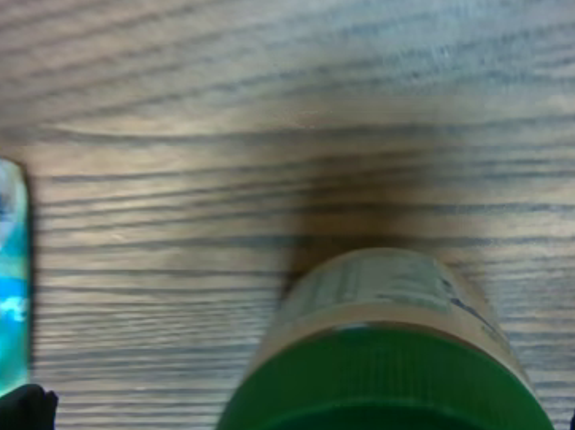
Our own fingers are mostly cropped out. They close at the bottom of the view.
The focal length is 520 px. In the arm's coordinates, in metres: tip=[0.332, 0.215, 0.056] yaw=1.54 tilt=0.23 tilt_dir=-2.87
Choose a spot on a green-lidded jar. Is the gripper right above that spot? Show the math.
Green-lidded jar: pixel (386, 419)
Spot straight below the gripper: (342, 300)
Gap right in the picture: about 0.010 m
Gap up in the picture: about 0.014 m (as if seen from straight overhead; perspective puts the point's pixel below the landing spot)
Picture right, in the arm's axes = (cos(yaw), sin(yaw)) = (cos(1.54), sin(1.54)) = (0.031, 1.000)
Picture up, in the arm's axes = (-sin(yaw), cos(yaw)) = (-1.000, 0.031)
Move = gap right * picture right + gap up * picture up = 0.010 * (0.031, 1.000) + 0.014 * (-1.000, 0.031) = (-0.014, 0.010) m
Target = tip + move = (0.332, 0.215) + (-0.014, 0.010) = (0.318, 0.225) m
Distance to move = sqrt((-0.014)^2 + 0.010^2) = 0.017 m
Lined up (within 0.02 m)? 0.017 < 0.02, so yes
